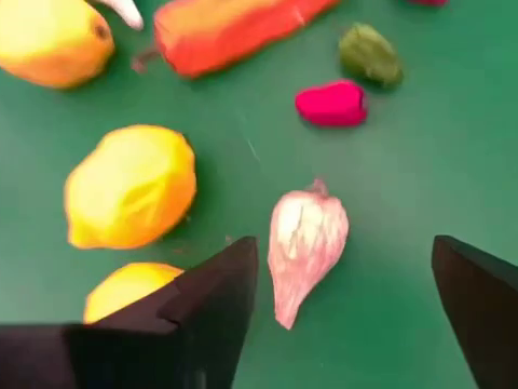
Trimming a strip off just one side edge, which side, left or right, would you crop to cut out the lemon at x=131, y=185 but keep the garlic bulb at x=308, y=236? left
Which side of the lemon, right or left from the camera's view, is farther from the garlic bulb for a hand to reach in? left
